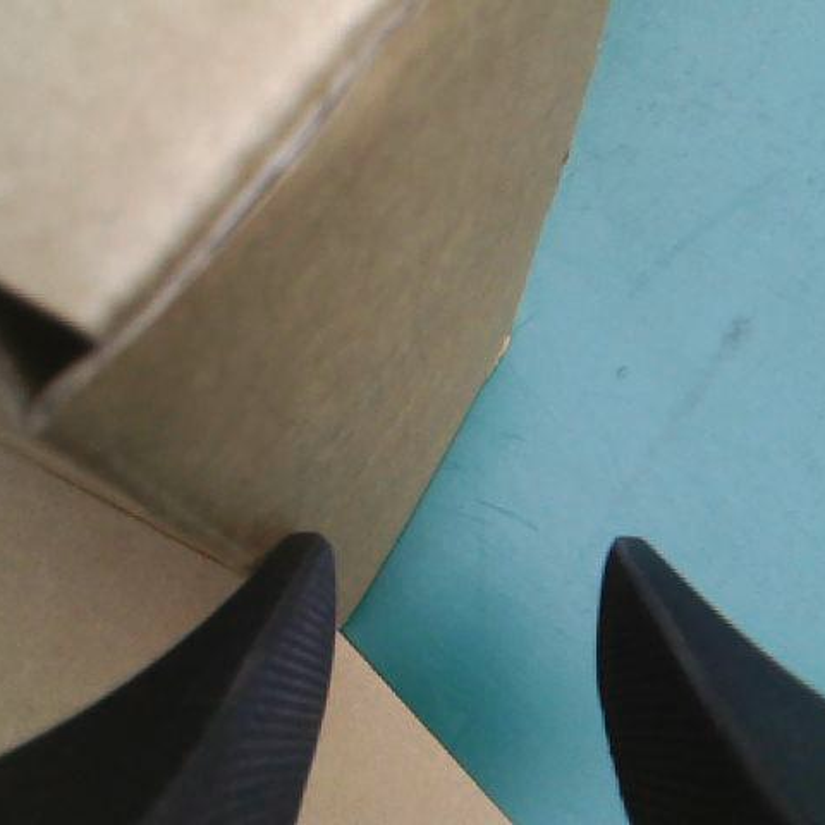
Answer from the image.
Lining up the fingers on the box located at (x=234, y=231) means moving them 1.9 cm left and 6.0 cm up.
